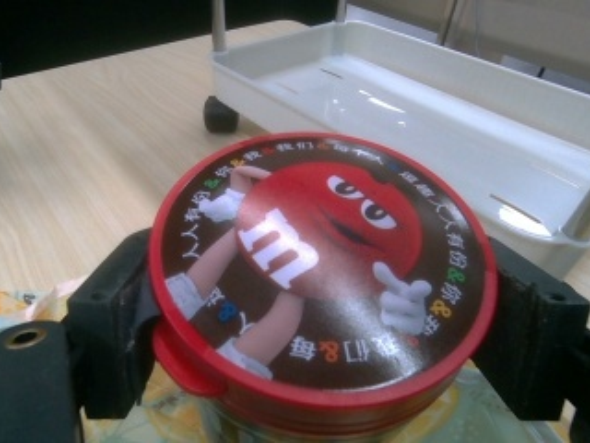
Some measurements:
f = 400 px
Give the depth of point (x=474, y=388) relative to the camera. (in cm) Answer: 16.4 centimeters
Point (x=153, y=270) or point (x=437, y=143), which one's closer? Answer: point (x=153, y=270)
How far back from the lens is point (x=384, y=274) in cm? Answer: 7.7 centimeters
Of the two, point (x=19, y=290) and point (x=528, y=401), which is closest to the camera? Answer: point (x=528, y=401)
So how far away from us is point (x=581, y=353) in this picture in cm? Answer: 7.2 centimeters
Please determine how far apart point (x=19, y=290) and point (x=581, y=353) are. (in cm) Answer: 28.8 centimeters
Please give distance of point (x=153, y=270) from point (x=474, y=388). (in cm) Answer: 14.5 centimeters
